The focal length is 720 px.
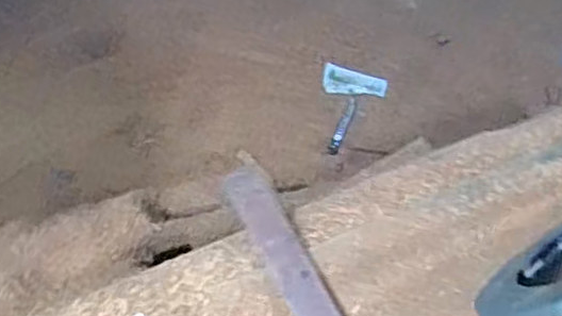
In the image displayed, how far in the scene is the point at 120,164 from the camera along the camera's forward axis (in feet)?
5.293

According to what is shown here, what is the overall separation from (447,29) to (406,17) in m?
0.106

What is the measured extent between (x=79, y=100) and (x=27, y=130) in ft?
0.433

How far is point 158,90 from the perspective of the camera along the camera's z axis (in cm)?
168.1

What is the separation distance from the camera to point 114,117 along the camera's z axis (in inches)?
65.32

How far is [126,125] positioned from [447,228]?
1.130 m

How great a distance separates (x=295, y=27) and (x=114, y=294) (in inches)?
48.70

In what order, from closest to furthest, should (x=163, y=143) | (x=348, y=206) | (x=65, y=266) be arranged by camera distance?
(x=348, y=206) < (x=65, y=266) < (x=163, y=143)

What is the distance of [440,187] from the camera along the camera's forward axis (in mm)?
673

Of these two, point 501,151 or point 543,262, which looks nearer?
point 543,262

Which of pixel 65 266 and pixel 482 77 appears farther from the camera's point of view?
pixel 482 77

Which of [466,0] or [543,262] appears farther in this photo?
[466,0]

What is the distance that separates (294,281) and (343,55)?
1206mm

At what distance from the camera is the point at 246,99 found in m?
1.660

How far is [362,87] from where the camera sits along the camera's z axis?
167.6 cm

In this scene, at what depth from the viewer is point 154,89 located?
5.525ft

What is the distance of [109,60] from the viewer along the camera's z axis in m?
1.718

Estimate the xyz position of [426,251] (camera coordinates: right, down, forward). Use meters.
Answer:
(0.130, 0.084, 0.640)

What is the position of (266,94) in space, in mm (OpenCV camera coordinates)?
(-33, -147, 1661)

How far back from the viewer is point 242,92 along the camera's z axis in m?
1.669

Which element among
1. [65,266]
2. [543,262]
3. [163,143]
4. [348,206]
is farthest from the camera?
[163,143]

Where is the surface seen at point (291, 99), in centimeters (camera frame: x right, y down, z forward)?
(2.4, -13.5, 166.6)

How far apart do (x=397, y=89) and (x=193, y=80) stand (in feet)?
1.586
